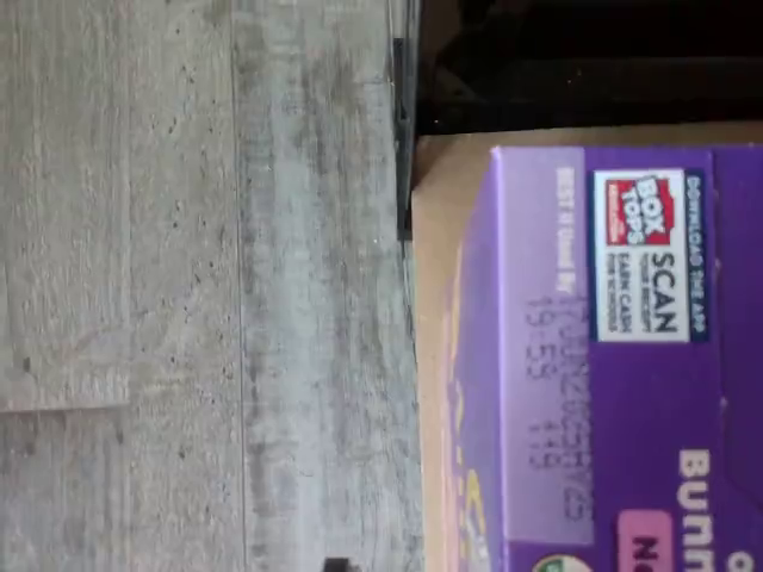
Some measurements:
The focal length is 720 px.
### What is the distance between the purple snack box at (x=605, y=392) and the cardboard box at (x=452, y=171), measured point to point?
22.0 cm

